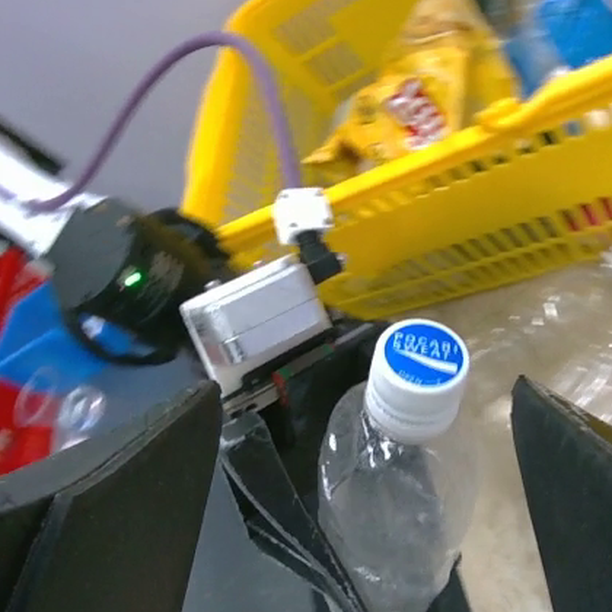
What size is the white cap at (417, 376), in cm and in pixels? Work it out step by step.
Actual size ≈ 4.0 cm
Edges: (402, 442), (431, 320)
Size in pixels = sqrt((431 - 402)^2 + (442 - 320)^2) = 125 px
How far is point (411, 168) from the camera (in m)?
0.37
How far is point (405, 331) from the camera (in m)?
0.18
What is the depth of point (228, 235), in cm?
44.6
